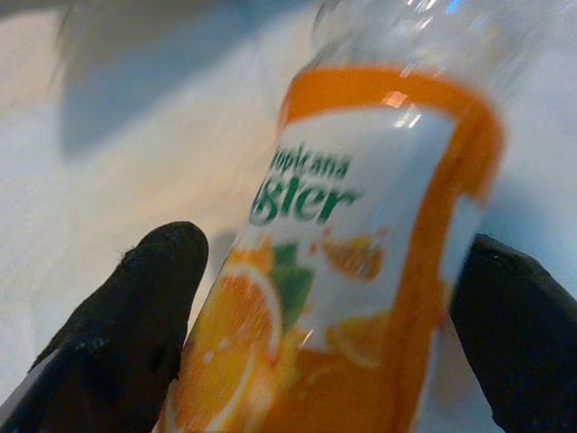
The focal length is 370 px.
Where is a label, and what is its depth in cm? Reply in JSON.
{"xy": [360, 225], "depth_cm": 7.0}
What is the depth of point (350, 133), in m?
0.07
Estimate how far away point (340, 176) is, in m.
0.07
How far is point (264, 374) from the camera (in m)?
0.07
